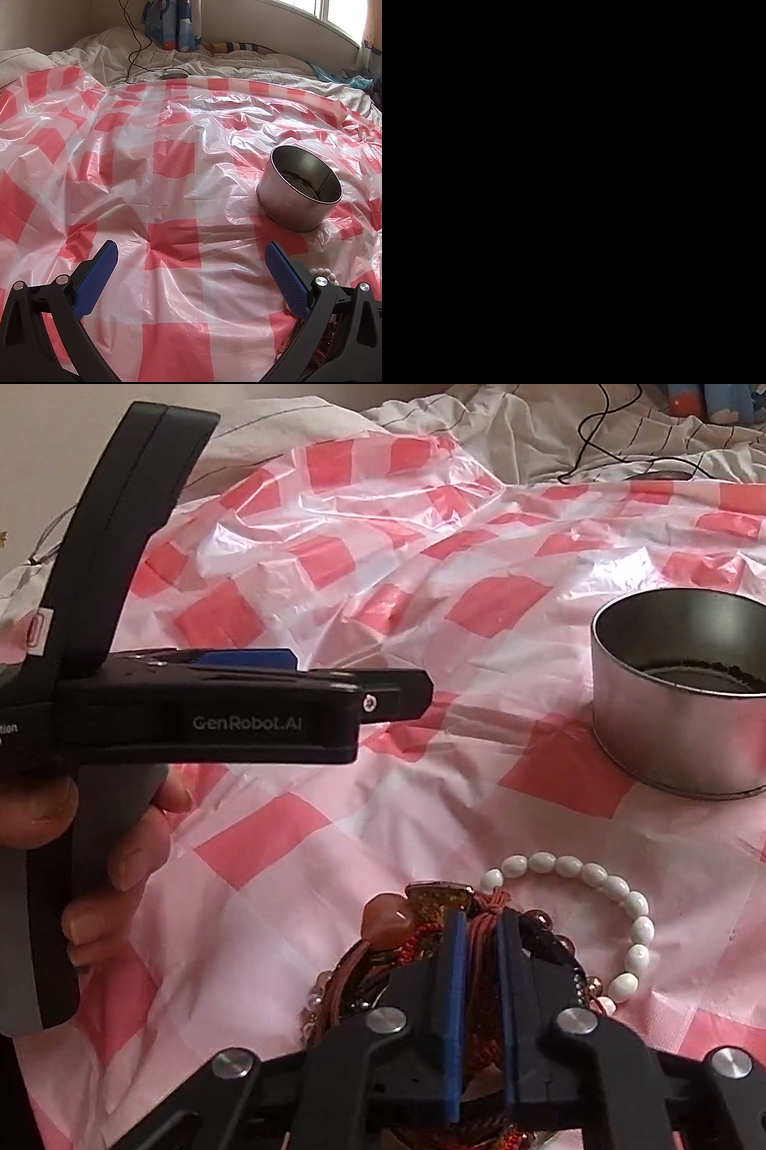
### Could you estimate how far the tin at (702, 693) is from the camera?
The depth is 13.6 centimeters.

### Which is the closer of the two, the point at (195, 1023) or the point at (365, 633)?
The point at (195, 1023) sits closer.

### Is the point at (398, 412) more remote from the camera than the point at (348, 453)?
Yes

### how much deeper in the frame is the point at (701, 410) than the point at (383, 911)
The point at (701, 410) sits 39.2 centimeters further back.

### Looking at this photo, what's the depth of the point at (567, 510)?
It's about 46.8 centimeters away.

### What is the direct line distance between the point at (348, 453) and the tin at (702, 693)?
Around 46.5 centimeters, point to point.

